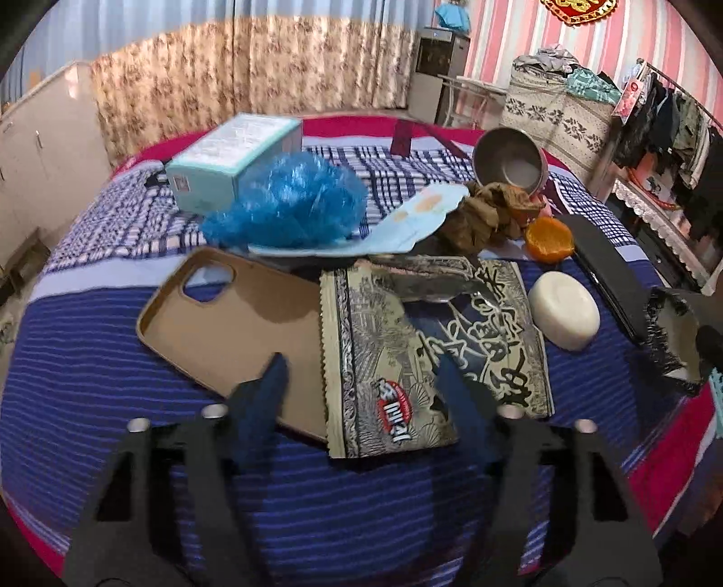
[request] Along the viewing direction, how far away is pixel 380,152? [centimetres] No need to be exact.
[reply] 27 cm
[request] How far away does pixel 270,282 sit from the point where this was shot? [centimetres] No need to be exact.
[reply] 16 cm
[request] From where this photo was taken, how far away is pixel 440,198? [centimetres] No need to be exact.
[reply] 17 cm
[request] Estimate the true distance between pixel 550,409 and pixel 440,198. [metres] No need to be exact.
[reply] 0.14 m
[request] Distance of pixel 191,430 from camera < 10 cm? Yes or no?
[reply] Yes
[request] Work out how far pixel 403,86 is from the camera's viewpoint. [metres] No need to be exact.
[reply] 2.29 m
